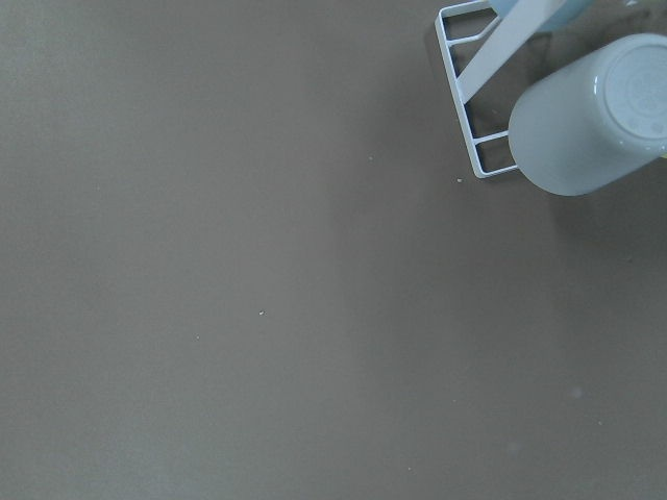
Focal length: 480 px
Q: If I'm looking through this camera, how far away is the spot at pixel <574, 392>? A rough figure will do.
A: 38 cm.
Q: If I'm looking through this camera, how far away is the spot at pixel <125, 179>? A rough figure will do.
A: 37 cm.
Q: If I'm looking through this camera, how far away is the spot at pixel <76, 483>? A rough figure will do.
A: 37 cm.
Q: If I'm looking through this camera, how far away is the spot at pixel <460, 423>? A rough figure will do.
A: 37 cm.
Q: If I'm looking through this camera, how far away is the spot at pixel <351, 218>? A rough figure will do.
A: 37 cm.
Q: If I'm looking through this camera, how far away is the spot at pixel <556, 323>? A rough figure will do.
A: 38 cm.
